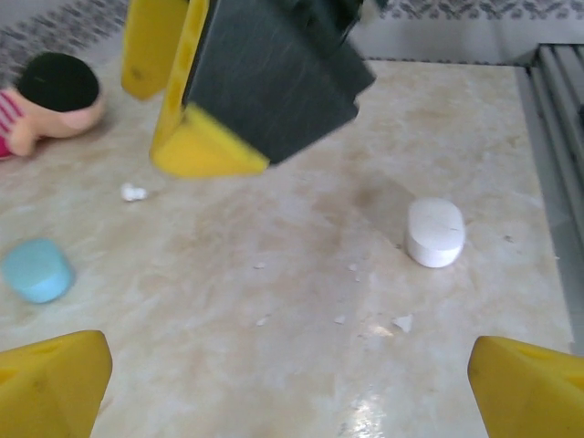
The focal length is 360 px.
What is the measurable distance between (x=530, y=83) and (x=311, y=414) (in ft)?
1.77

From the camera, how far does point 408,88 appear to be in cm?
49.2

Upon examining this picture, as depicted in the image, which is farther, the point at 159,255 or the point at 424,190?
the point at 424,190

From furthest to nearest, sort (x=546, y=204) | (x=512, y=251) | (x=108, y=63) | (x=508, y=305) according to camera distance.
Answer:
(x=108, y=63) → (x=546, y=204) → (x=512, y=251) → (x=508, y=305)

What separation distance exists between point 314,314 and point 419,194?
0.522ft

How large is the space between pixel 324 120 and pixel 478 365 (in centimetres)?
8.1

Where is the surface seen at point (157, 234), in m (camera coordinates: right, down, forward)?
(-0.117, 0.011, 0.327)

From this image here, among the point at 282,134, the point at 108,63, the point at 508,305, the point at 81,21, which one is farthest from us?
the point at 108,63

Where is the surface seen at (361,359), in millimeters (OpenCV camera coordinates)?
(48, 87, 228)

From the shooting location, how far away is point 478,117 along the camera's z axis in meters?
0.42

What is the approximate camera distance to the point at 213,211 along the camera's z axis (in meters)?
0.34

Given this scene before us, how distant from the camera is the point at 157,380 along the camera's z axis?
22.9 centimetres

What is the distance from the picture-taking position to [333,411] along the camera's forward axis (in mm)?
207

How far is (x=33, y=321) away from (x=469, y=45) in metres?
0.69

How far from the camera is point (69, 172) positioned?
0.42 metres

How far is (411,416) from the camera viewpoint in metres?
0.20

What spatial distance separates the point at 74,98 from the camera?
0.43m

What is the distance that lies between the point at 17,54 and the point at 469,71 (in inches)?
26.60

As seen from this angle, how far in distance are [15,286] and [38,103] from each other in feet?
0.87

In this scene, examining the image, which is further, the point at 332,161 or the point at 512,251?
the point at 332,161

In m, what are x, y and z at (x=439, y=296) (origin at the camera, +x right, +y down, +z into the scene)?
(0.109, 0.053, 0.254)

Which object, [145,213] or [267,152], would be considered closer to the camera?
[267,152]

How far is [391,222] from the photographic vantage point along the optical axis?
31.1 cm
